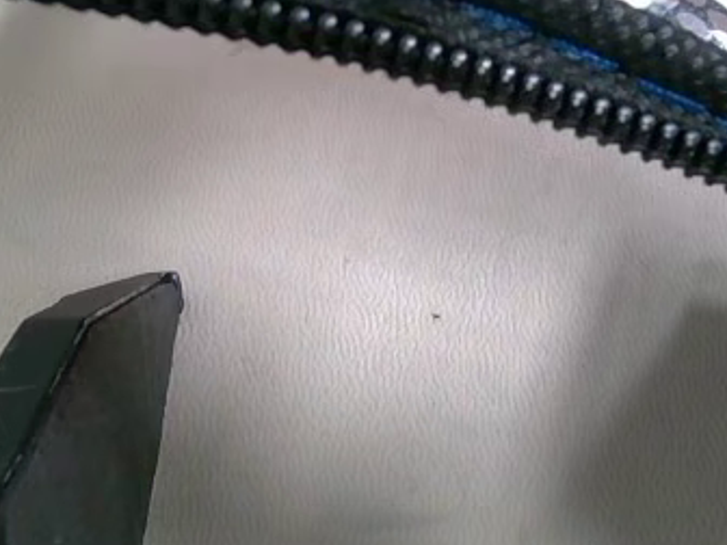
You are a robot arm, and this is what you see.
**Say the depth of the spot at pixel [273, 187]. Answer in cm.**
10.9cm.

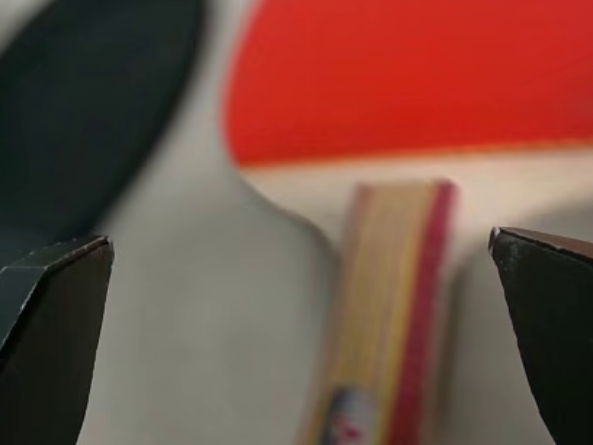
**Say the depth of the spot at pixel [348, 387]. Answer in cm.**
12.9cm.

